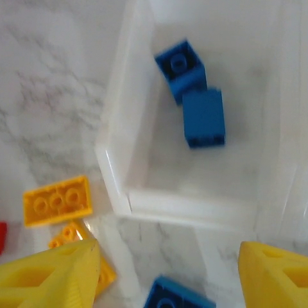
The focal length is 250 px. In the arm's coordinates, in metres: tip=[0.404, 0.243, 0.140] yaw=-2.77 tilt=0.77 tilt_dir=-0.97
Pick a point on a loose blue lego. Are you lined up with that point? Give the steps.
Loose blue lego: at (171, 297)
Spot straight below the gripper: (203, 245)
Offset right in the picture ≈ -0.022 m
Offset up in the picture ≈ -0.035 m
Picture right, in the arm's axes = (cos(yaw), sin(yaw)) = (cos(-2.77), sin(-2.77)) = (-0.932, -0.363)
Picture up, in the arm's axes = (-sin(yaw), cos(yaw)) = (0.363, -0.932)
Move = offset right * picture right + offset up * picture up = -0.022 * (-0.932, -0.363) + (-0.035) * (0.363, -0.932) = (0.008, 0.041) m
New position = tip + move = (0.404, 0.243) + (0.008, 0.041) = (0.412, 0.284) m
Distance to move = sqrt(0.008^2 + 0.041^2) = 0.042 m
Lined up (within 0.02 m)? 0.042 >= 0.02, so no
